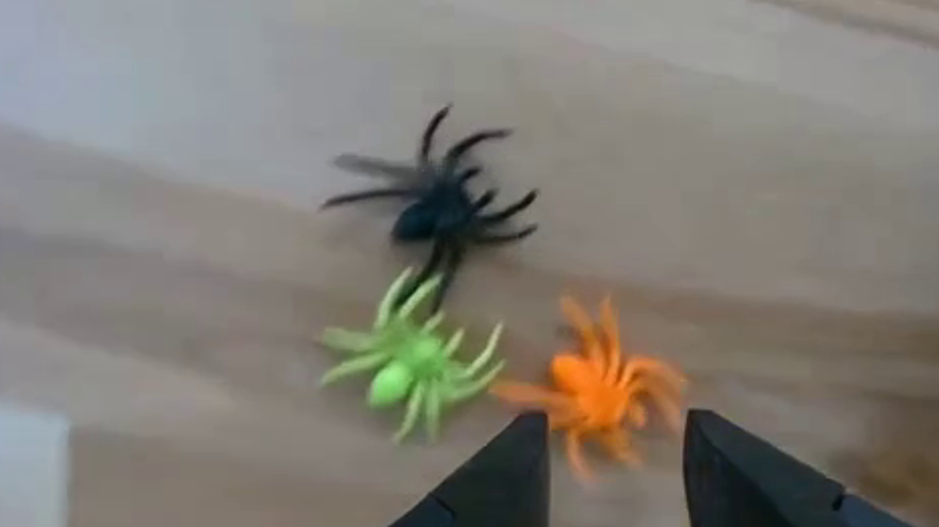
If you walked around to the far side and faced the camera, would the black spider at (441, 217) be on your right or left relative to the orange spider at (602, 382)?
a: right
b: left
a
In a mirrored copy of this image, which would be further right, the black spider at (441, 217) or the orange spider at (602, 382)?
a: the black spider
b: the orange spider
a
